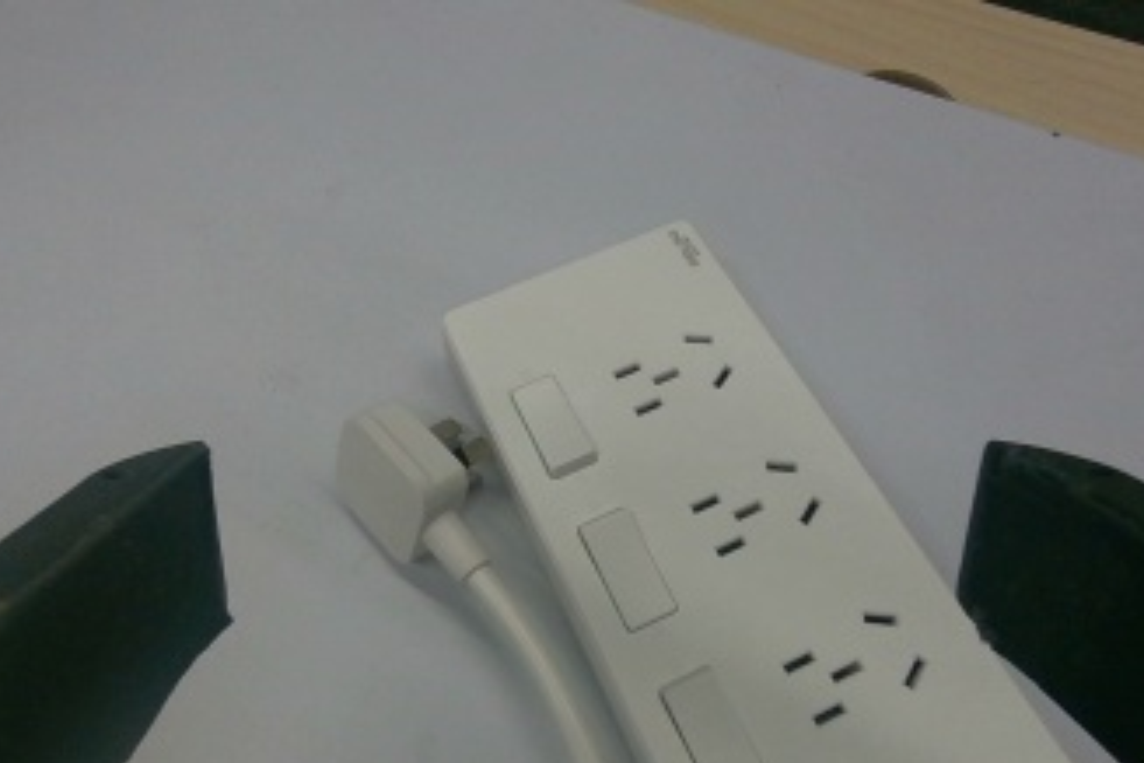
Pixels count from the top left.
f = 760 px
If the power strip were slid straight up to the top edge of the photo, would it still be in the right half? Return JSON. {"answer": "yes"}
If a sideways scanning beam hits the power strip after the plug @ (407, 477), is it travelling toward the left or right? Return JSON. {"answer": "right"}
